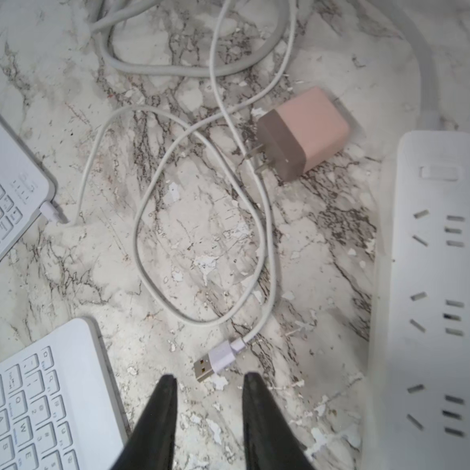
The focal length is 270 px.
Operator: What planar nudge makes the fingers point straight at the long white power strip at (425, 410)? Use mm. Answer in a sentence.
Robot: Move 103 millimetres right and 35 millimetres down.
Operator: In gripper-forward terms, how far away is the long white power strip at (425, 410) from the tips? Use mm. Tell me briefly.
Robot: Approx. 17 millimetres.
